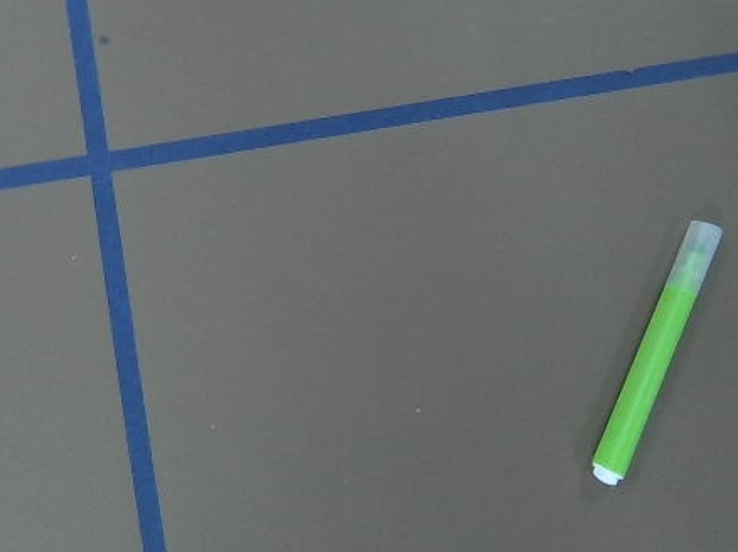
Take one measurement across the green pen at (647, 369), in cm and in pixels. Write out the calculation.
True size ≈ 13.5 cm
Opposite edges: (602, 482), (706, 223)
Size in pixels = √((706 - 602)² + (482 - 223)²) = 279 px
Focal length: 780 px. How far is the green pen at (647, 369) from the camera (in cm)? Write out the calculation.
Depth = focal length × true size / size in pixels = 780 × 13.5 / 279 = 37.7 cm
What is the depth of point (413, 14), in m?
0.396
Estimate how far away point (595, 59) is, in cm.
40.1
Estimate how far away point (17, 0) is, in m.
0.379
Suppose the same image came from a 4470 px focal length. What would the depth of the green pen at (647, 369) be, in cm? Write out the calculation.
Depth = focal length × true size / size in pixels = 4470 × 13.5 / 279 = 216.3 cm
